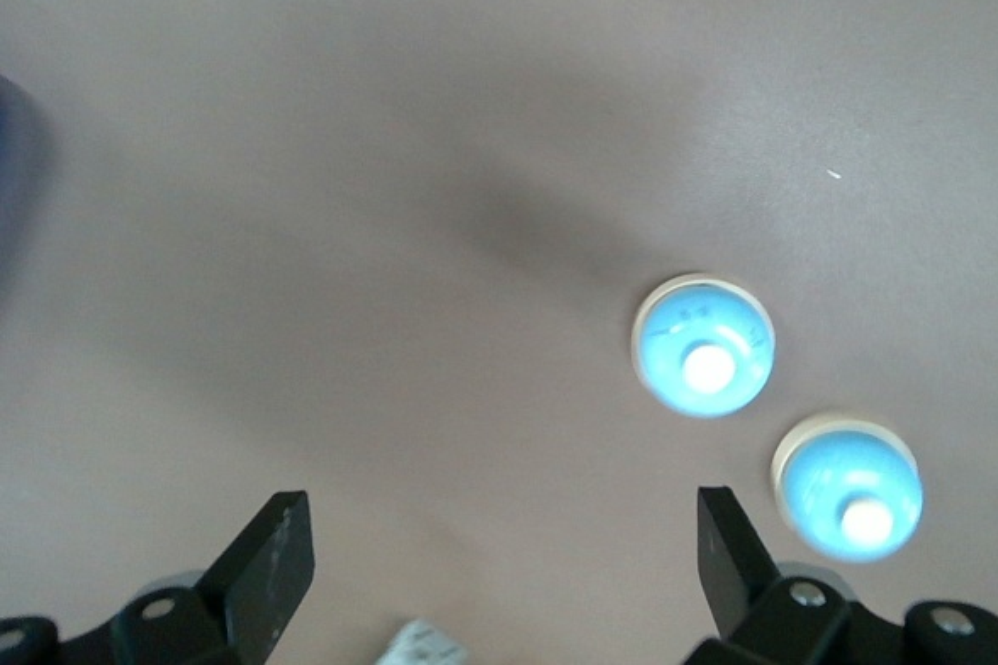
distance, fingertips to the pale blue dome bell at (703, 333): 137 mm
